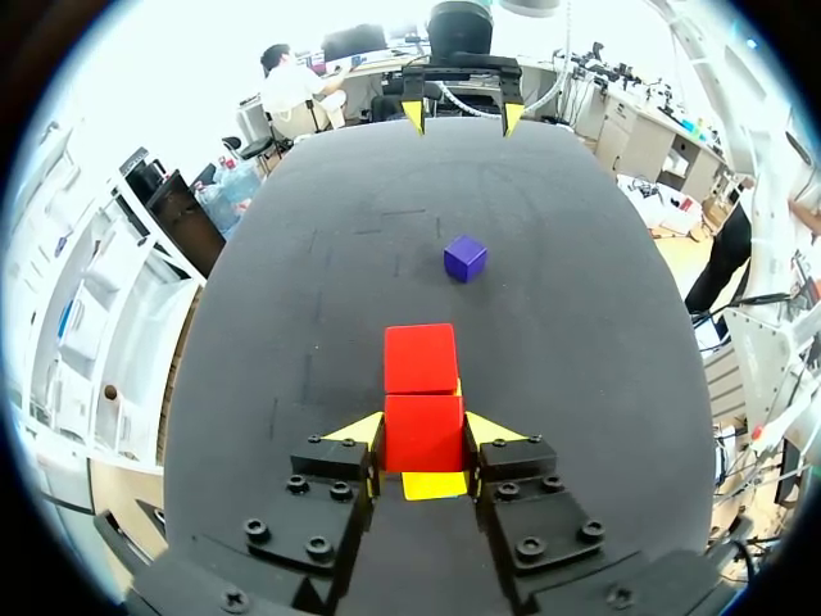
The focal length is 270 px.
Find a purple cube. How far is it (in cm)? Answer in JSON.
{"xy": [466, 256], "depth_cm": 25.4}
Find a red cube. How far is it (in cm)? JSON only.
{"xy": [423, 424], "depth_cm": 9.6}
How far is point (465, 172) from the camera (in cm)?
37.7
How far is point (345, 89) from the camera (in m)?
1.883
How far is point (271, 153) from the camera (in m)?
1.625
